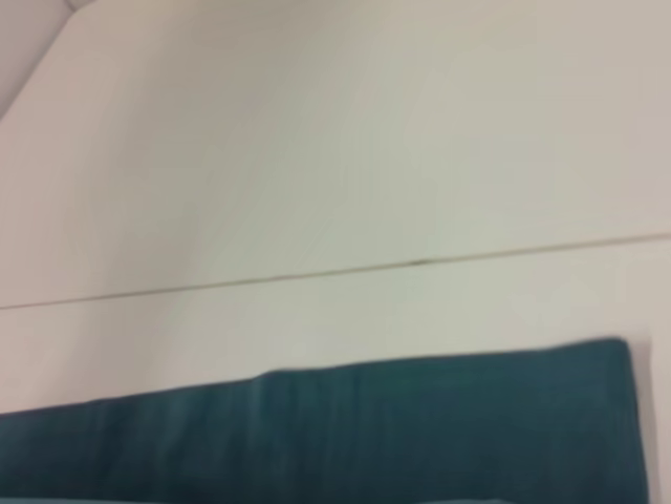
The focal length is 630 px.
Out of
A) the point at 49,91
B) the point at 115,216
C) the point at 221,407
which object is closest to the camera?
the point at 221,407

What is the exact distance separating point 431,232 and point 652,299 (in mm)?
144

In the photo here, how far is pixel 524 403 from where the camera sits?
319mm

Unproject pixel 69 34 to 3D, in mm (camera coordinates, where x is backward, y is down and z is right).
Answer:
(-1017, -350, -431)

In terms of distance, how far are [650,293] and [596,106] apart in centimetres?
15.0

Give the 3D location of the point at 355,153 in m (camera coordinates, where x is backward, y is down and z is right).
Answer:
(-0.513, -0.082, 0.012)

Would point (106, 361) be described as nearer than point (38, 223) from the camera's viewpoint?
Yes

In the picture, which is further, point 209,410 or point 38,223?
point 38,223

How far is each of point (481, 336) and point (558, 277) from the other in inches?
2.16

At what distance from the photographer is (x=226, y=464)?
1.248ft

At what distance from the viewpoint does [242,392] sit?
411 mm

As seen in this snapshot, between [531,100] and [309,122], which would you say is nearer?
[531,100]

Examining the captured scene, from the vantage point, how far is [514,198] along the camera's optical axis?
1.348 ft

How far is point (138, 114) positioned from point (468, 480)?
1.919ft

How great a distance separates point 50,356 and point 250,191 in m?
0.217

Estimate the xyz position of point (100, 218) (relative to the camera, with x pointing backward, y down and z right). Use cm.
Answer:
(-63.9, -3.6, -24.1)

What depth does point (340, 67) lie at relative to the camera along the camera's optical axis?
23.48 inches

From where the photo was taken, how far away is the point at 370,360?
0.387 meters

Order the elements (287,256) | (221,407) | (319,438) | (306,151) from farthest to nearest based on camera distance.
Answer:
1. (306,151)
2. (287,256)
3. (221,407)
4. (319,438)

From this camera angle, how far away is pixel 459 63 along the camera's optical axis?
518 mm

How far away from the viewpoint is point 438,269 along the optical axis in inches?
15.98

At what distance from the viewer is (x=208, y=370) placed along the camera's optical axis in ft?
1.463

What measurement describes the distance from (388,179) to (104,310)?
0.878 feet
